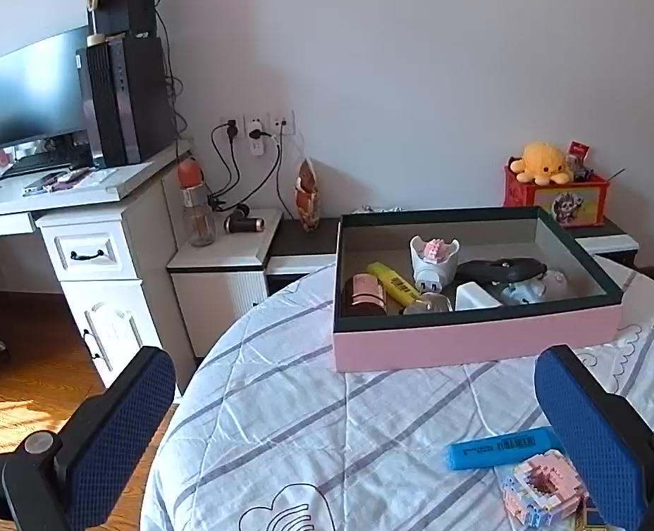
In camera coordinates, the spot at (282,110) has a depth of 1.4m.
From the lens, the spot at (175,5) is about 1.2m away.
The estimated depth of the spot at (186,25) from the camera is 1.3m.
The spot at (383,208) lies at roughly 1.5m from the camera.
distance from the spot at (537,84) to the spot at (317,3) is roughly 0.8m
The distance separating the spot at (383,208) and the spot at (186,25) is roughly 0.9m.
